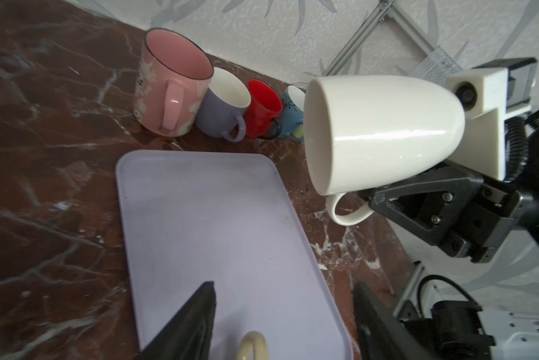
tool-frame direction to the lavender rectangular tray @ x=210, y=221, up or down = down
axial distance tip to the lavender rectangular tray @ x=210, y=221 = 184 mm
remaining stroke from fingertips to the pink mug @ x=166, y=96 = 192 mm
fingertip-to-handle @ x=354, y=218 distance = 114 mm
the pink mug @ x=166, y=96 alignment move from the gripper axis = left 137 mm, up 62 mm
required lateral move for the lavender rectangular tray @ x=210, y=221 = left
